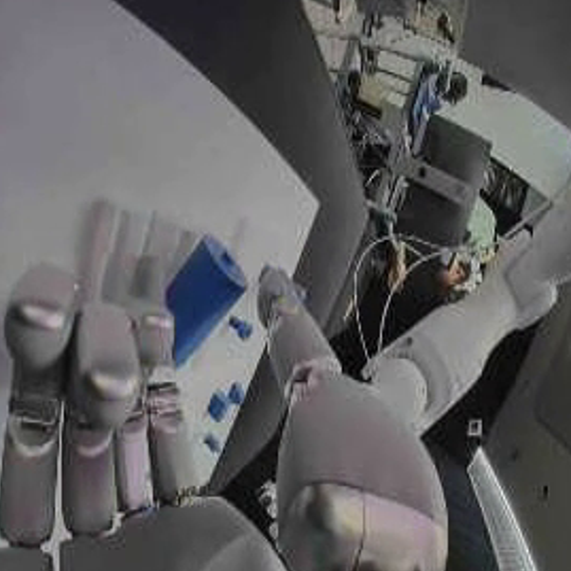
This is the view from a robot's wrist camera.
How far apart, point to point, are the point at (455, 440) and the point at (73, 41)? [millimetres]
Answer:
roughly 2735 mm
Camera distance of the point at (455, 440)? [millimetres]
Answer:
roughly 2089 mm
In this picture, how far from the camera is the point at (427, 334)? [millimetres]
Answer:
roughly 419 mm
